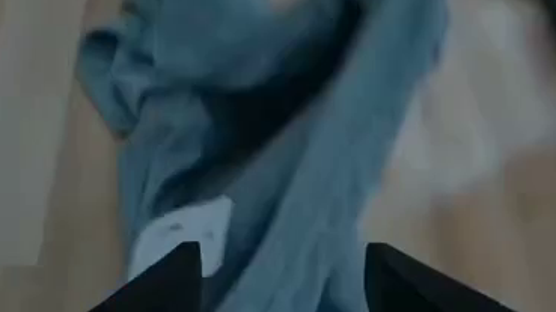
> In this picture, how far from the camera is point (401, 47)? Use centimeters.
Around 17.3 cm.
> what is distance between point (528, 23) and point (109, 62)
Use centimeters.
Around 49.0 cm.
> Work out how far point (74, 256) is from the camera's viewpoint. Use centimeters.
Around 22.5 cm.
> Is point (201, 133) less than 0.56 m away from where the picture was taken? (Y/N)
Y.
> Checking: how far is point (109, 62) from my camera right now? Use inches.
Around 10.7 in.
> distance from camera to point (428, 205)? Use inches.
Around 14.0 in.
